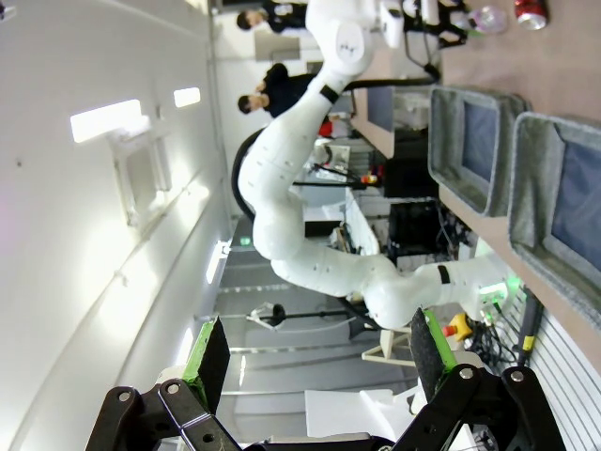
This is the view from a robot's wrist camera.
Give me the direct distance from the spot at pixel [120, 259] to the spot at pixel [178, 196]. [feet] 4.8 ft
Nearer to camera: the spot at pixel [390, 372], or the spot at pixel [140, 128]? the spot at pixel [140, 128]
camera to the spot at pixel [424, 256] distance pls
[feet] 9.9 ft
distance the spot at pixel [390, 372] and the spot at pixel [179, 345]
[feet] 7.5 ft
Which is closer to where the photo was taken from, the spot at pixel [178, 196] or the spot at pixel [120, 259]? the spot at pixel [120, 259]
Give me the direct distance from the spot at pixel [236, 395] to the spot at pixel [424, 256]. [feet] 7.9 ft
